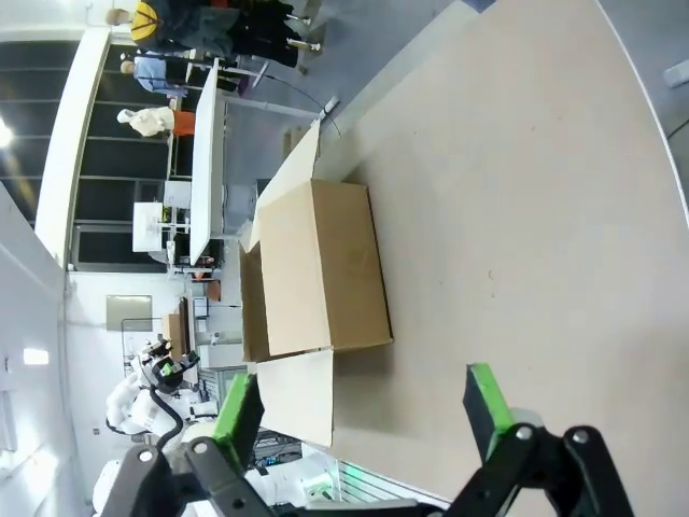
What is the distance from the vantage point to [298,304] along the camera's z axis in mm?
536

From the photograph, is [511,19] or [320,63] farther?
[320,63]

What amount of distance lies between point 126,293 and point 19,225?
2602 mm

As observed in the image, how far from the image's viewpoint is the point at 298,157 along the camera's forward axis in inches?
26.09

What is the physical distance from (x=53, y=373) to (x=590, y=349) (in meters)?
5.67

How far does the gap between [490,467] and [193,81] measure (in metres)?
5.53

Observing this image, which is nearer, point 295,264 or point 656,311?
point 656,311

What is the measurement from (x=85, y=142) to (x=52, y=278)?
2637 millimetres

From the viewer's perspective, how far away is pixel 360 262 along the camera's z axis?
554mm

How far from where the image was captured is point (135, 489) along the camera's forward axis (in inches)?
3.13

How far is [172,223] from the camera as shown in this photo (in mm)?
5382

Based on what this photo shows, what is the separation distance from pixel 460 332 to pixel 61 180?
670.6 cm

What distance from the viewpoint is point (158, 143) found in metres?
6.26

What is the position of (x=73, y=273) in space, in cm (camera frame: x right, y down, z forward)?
(-430.1, 8.0, 509.9)

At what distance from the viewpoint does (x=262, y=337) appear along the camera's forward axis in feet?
2.52

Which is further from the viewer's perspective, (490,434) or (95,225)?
(95,225)

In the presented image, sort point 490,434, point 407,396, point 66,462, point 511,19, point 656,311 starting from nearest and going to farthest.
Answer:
1. point 490,434
2. point 656,311
3. point 511,19
4. point 407,396
5. point 66,462

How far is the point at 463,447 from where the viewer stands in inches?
16.67

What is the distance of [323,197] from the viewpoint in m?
0.55

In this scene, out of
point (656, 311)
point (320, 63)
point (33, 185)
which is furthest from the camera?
point (33, 185)

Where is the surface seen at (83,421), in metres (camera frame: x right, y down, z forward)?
(-3.906, 2.286, 4.538)

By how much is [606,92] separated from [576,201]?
0.11m

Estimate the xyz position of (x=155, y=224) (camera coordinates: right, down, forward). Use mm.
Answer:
(-2882, -658, 5387)
